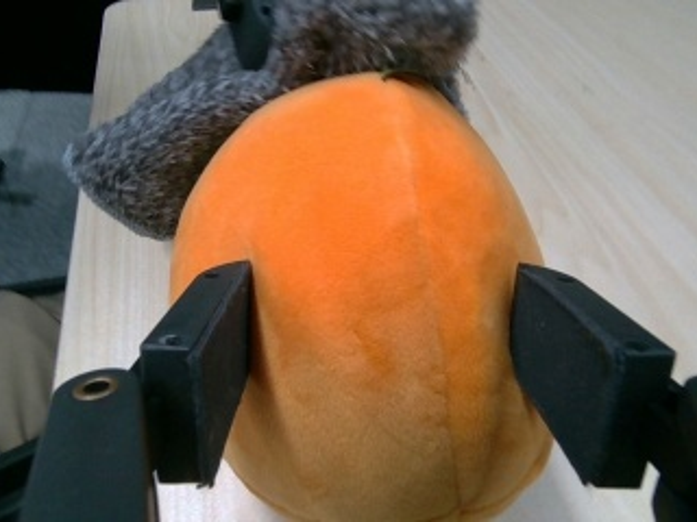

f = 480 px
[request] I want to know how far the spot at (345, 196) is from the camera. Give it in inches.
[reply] 3.5 in.
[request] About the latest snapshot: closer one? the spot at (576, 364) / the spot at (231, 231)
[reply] The spot at (576, 364).
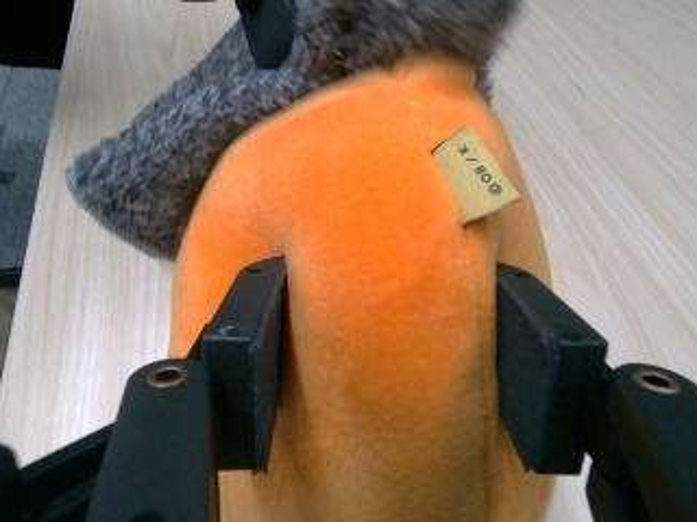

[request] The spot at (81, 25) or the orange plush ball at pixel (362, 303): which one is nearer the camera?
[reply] The orange plush ball at pixel (362, 303).
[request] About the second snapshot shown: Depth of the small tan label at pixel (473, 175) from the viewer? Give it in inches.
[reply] 3.4 in.
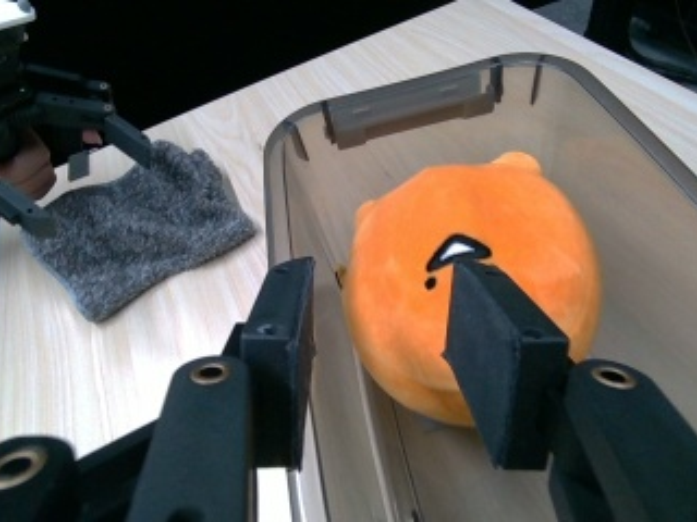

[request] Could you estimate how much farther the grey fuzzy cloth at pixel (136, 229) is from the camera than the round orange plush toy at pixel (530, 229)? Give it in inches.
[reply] 5.8 in.
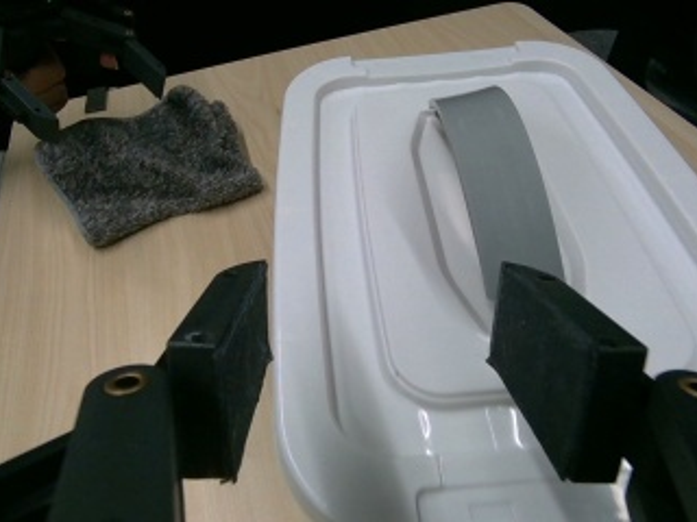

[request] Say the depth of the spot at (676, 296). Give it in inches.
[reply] 6.6 in.
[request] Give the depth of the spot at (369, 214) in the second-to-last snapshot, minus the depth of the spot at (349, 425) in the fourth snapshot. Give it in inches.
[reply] 5.1 in.
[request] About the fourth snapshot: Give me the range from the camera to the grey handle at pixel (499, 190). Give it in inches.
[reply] 6.0 in.
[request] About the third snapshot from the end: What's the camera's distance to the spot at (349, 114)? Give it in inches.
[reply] 4.6 in.
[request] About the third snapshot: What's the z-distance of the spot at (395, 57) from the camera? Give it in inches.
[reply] 20.3 in.
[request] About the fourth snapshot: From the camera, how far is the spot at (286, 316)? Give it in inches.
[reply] 6.3 in.
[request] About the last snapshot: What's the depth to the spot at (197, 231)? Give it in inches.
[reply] 14.6 in.
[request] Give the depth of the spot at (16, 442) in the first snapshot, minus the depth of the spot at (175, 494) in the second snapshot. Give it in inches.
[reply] 8.2 in.
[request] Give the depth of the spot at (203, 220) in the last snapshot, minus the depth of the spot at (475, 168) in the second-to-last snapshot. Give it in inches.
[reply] 5.3 in.
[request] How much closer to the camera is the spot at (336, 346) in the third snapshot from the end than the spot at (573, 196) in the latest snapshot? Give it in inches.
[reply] 4.6 in.
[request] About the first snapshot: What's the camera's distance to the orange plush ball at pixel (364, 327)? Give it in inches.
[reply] 3.4 in.
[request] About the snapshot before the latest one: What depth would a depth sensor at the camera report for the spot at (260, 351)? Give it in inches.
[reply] 2.9 in.
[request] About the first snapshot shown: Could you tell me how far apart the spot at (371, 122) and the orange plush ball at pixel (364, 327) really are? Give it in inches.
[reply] 1.6 in.
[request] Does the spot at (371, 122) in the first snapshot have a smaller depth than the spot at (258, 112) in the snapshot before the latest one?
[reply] Yes.
